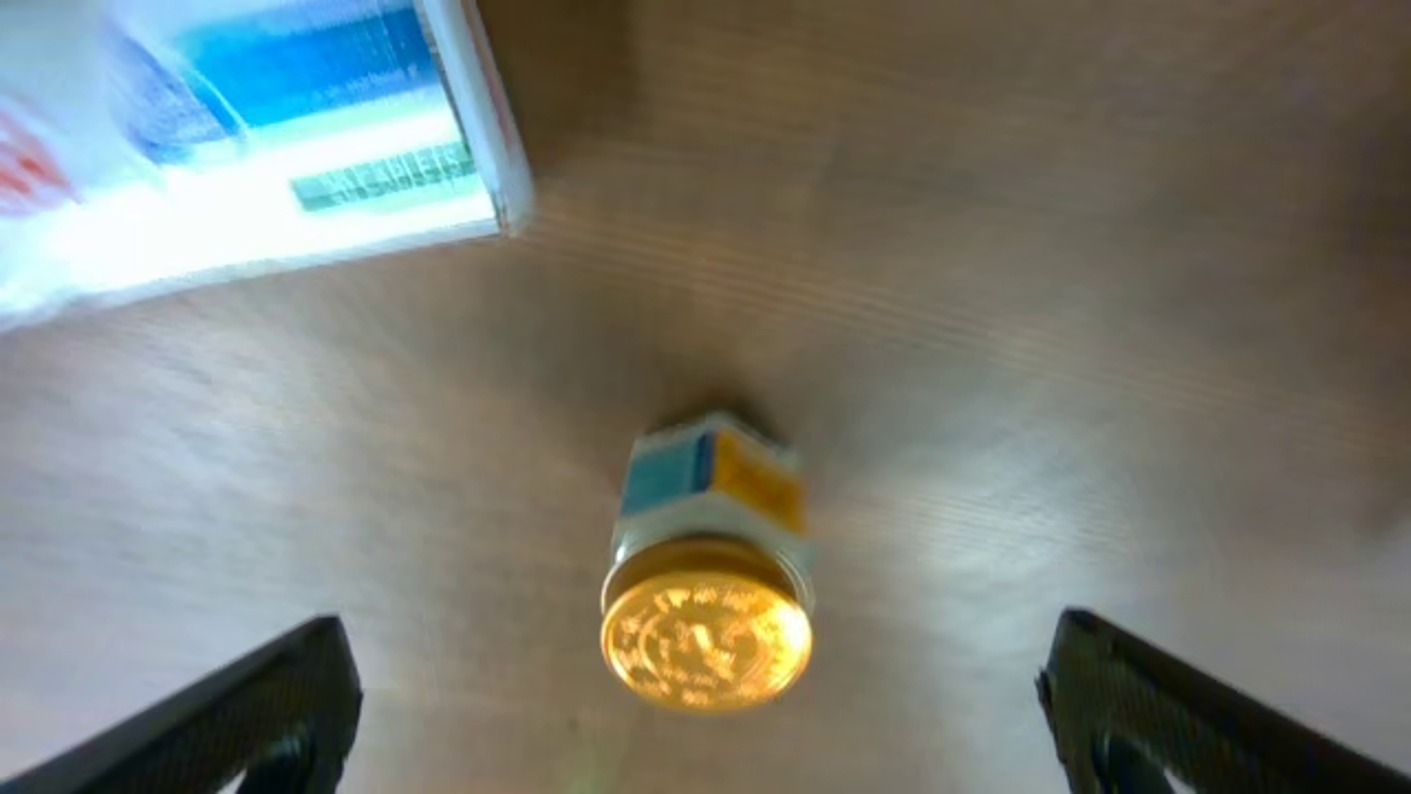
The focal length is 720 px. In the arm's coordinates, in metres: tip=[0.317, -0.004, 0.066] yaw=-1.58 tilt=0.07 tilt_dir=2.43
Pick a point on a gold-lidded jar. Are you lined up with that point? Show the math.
Gold-lidded jar: pixel (708, 587)
Spot straight below the gripper: (721, 377)
Error right in the picture ≈ 0.000 m
Error up in the picture ≈ -0.016 m
Picture right, in the arm's axes = (cos(yaw), sin(yaw)) = (cos(-1.58), sin(-1.58)) = (-0.009, -1.000)
Picture up, in the arm's axes = (-sin(yaw), cos(yaw)) = (1.000, -0.009)
Move = error right × picture right + error up × picture up = 0.000 × (-0.009, -1.000) + (-0.016) × (1.000, -0.009) = (-0.016, 0.000) m
New position = tip + move = (0.317, -0.004) + (-0.016, 0.000) = (0.301, -0.004) m
Distance to move = √((-0.016)² + 0.000²) = 0.016 m
Lined up (within 0.02 m)? 0.016 < 0.02, so yes
